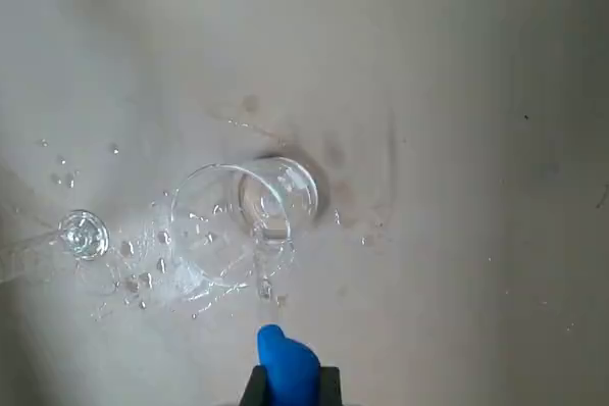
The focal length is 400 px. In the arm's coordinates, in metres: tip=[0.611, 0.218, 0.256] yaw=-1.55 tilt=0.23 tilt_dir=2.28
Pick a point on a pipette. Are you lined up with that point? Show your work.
Pipette: at (290, 388)
Where the gripper would land: (297, 384)
Gap right in the picture ≈ 0.001 m
Gap up in the picture ≈ 0.011 m
Picture right, in the arm's axes = (cos(yaw), sin(yaw)) = (cos(-1.55), sin(-1.55)) = (0.021, -1.000)
Picture up, in the arm's axes = (-sin(yaw), cos(yaw)) = (1.000, 0.021)
Move = gap right × picture right + gap up × picture up = 0.001 × (0.021, -1.000) + 0.011 × (1.000, 0.021) = (0.011, -0.001) m
New position = tip + move = (0.611, 0.218) + (0.011, -0.001) = (0.622, 0.217) m
Length of the move = √(0.011² + (-0.001)²) = 0.011 m
Lined up (within 0.02 m)? 0.011 < 0.02, so yes
